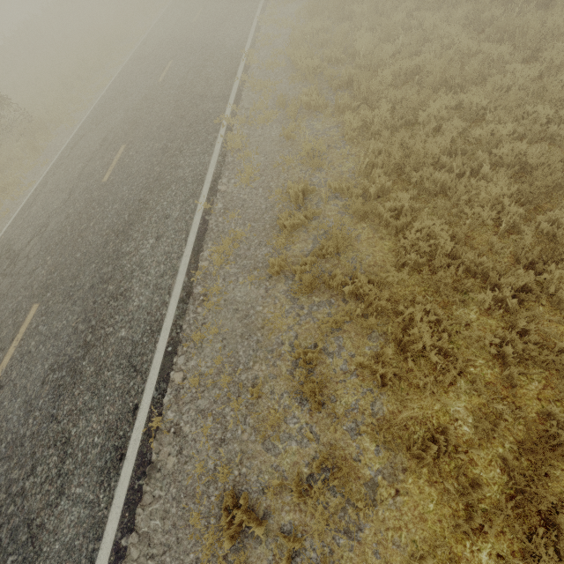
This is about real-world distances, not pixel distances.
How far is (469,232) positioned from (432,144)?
1870mm

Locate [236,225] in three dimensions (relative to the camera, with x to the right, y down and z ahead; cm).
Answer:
(-103, -129, 639)

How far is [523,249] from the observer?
4.43 metres

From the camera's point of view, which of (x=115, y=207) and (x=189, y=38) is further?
(x=189, y=38)

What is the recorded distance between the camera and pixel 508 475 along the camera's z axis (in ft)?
10.8

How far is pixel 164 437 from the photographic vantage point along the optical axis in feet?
14.5

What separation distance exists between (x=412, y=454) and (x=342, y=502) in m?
1.06

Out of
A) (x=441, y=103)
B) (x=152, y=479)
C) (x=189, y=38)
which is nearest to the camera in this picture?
(x=152, y=479)

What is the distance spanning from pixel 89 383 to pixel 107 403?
615 millimetres

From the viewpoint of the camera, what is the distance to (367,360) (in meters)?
4.22

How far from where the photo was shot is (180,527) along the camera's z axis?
3.69 meters

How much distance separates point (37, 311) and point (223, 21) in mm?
14683

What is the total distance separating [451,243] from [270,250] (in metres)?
3.18

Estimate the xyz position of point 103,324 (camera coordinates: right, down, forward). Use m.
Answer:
(-3.59, 0.86, 5.67)

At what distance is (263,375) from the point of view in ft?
14.7

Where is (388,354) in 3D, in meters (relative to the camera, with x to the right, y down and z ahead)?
(1.46, 1.00, 3.88)

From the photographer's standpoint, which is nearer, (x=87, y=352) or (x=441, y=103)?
(x=87, y=352)

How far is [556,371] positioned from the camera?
12.0 feet

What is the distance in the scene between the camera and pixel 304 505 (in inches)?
139

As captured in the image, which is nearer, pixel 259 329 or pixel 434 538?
pixel 434 538

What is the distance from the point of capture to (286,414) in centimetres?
411

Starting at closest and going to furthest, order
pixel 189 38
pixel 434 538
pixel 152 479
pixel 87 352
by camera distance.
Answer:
pixel 434 538 → pixel 152 479 → pixel 87 352 → pixel 189 38

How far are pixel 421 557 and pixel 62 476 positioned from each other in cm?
508
